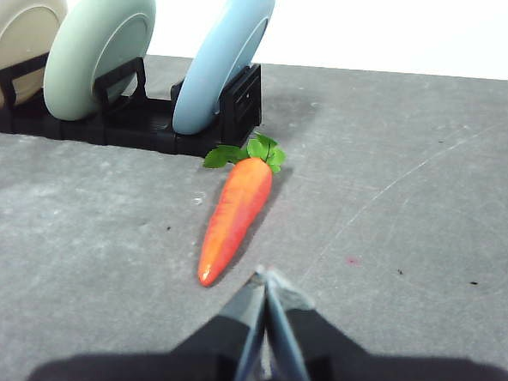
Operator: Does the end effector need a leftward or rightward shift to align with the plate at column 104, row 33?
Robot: Left.
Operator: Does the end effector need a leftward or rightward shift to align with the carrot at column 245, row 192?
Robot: Left.
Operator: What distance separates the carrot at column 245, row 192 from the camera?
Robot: Roughly 0.332m.
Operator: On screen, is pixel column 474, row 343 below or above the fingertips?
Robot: Below.
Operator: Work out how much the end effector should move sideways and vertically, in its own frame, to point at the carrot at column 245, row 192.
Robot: 0.018m to the left, 0.038m down.
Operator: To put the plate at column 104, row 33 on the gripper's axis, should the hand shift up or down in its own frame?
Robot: Up.
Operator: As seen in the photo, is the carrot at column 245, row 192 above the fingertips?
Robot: Yes.
